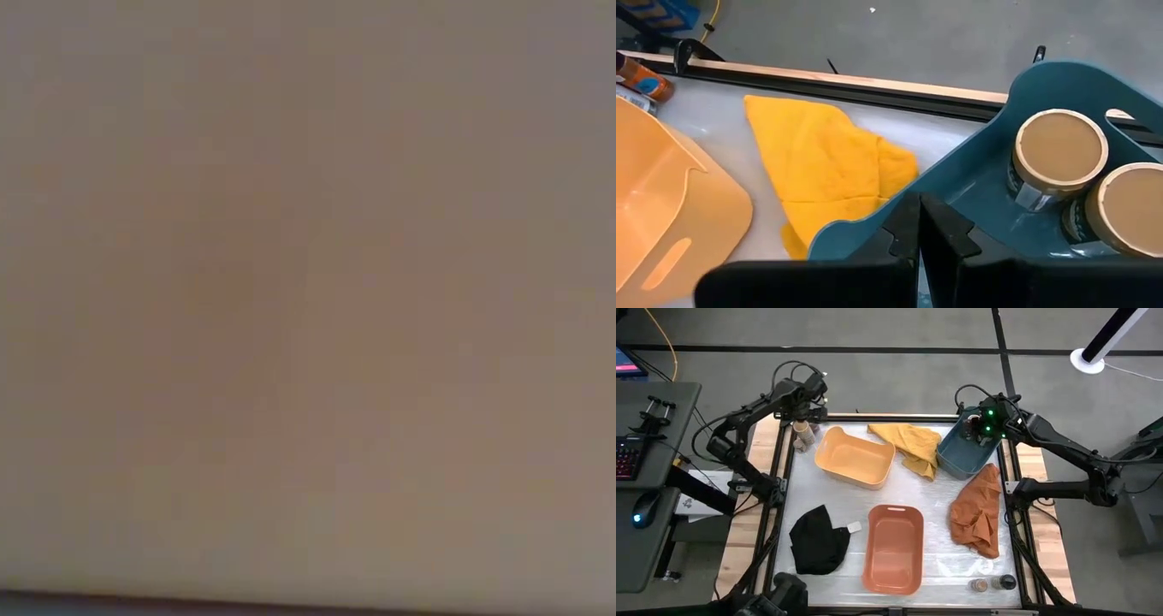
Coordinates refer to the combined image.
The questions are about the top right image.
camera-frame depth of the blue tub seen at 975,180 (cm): 31.0
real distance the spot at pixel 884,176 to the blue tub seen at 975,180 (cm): 10.1
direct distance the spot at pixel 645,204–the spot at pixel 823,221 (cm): 34.3
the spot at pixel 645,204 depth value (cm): 43.2
